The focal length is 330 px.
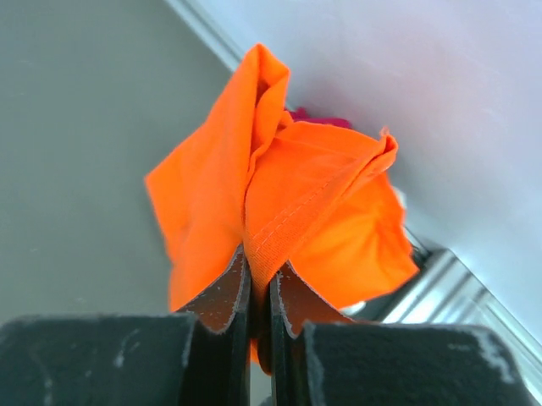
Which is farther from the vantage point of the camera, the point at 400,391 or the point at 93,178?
the point at 93,178

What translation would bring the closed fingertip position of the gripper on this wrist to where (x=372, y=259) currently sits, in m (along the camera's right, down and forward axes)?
(0.102, 0.032, 0.174)

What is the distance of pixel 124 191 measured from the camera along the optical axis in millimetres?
431

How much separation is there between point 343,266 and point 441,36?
0.708ft

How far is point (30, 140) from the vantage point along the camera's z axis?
0.428m

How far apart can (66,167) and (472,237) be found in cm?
52.8

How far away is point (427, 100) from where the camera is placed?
0.328 metres

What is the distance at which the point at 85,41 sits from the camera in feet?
1.531

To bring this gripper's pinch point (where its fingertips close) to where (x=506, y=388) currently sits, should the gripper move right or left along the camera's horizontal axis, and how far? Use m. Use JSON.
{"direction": "right", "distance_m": 0.025}

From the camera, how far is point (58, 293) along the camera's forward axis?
0.397m

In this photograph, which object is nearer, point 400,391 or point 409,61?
point 400,391

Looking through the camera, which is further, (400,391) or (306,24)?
(306,24)

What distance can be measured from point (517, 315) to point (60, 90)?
0.701 meters

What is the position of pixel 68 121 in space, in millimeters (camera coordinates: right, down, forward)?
(-272, -113, 440)

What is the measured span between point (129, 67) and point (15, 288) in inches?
12.72

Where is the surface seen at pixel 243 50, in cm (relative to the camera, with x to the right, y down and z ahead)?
(-4.2, -23.6, 50.1)

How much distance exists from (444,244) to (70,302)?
1.639ft

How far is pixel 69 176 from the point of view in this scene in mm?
426

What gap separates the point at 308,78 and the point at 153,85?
218 millimetres

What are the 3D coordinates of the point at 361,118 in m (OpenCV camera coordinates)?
(0.116, -0.112, 0.424)

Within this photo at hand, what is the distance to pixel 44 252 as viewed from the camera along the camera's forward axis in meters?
0.403

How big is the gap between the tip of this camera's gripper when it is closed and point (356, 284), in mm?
196

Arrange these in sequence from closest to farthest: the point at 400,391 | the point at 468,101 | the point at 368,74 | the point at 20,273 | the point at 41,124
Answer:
the point at 400,391
the point at 468,101
the point at 368,74
the point at 20,273
the point at 41,124

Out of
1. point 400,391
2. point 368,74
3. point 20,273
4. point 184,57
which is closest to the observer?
point 400,391

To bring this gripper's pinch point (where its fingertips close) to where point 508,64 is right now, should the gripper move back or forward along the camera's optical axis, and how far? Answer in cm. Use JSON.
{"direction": "forward", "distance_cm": 10.1}

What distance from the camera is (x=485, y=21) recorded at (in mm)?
243

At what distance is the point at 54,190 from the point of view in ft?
1.376
